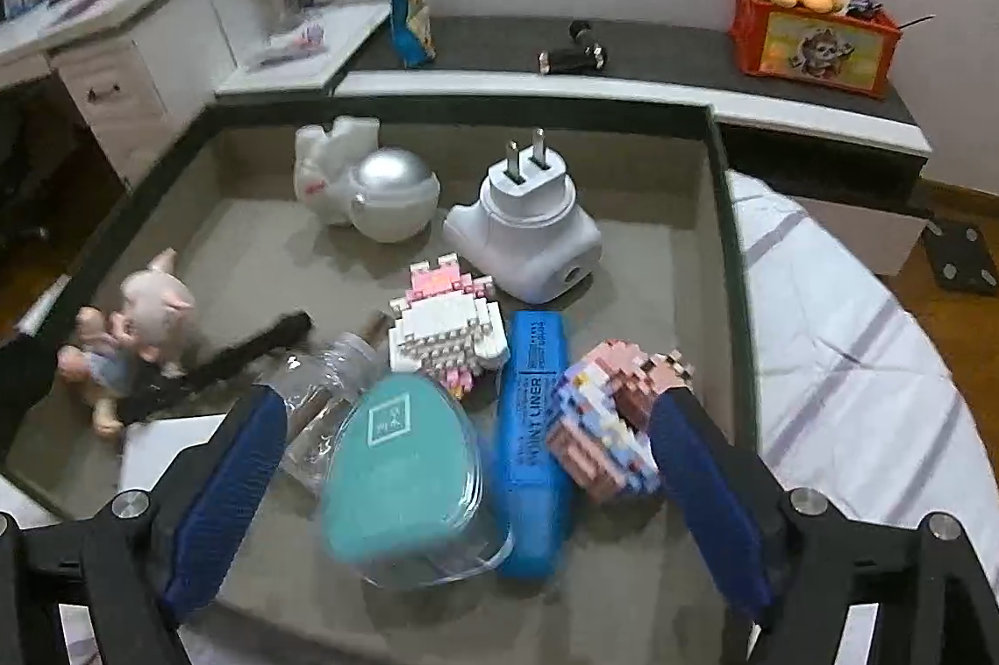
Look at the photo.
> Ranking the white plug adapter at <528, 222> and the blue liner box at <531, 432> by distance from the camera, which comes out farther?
Farther: the white plug adapter
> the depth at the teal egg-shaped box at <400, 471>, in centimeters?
Maybe 14.2 centimeters.
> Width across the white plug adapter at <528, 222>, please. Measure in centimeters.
About 5.1 centimeters.
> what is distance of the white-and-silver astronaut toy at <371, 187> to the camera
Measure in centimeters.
I'd say 23.4 centimeters.
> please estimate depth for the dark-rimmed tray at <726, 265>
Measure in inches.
7.0 inches from the camera.
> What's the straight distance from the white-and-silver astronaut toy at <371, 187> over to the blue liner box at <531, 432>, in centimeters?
Just about 12.5 centimeters.
